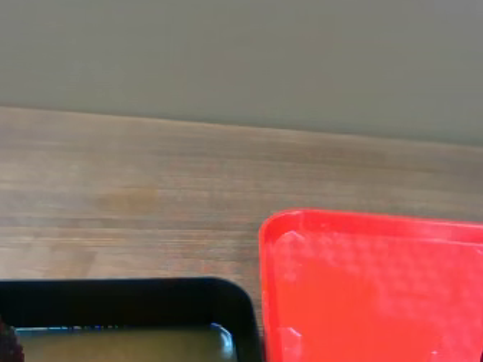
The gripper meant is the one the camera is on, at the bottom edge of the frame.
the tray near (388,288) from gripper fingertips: 29.6 cm.
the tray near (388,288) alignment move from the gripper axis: 10.8 cm to the right, then 16.3 cm down.
